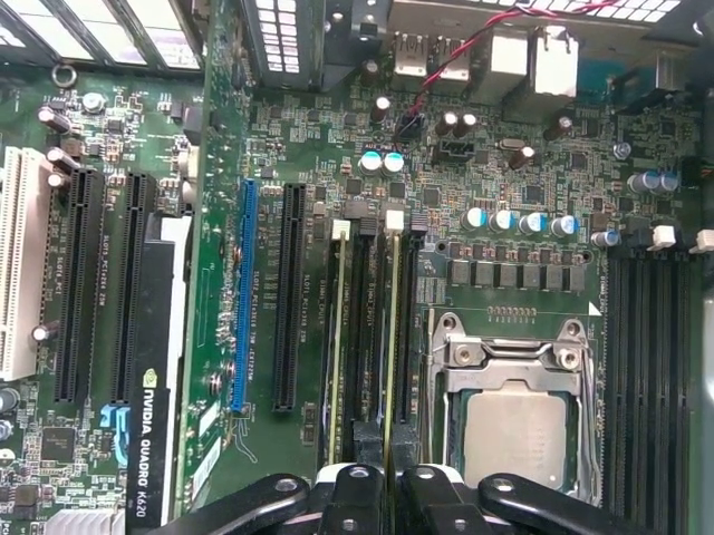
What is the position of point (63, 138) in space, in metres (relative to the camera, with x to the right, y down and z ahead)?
(-0.118, -0.055, 0.176)

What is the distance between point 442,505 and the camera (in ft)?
0.315

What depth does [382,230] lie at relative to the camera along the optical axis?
0.601ft

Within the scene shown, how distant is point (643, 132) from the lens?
20.2 cm

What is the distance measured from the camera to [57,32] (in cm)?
15.7

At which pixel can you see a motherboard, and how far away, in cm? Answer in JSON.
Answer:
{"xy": [291, 134], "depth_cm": 18.6}

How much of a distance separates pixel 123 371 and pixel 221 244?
7.6 cm

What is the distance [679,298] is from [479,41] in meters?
0.143

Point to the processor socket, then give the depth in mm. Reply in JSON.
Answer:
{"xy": [514, 424], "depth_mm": 182}

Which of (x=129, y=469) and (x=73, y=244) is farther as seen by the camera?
(x=73, y=244)

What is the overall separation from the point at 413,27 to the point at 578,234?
0.113 m

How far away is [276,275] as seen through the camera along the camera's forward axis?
0.600ft

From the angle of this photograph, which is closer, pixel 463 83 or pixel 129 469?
pixel 129 469

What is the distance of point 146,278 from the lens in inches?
4.36

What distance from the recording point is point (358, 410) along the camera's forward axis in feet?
0.589

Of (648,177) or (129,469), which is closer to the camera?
(129,469)

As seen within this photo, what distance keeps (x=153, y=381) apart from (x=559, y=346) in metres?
0.158

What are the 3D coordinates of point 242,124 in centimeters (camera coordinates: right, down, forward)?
(-4.0, -5.3, 15.5)

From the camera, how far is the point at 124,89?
0.180 metres
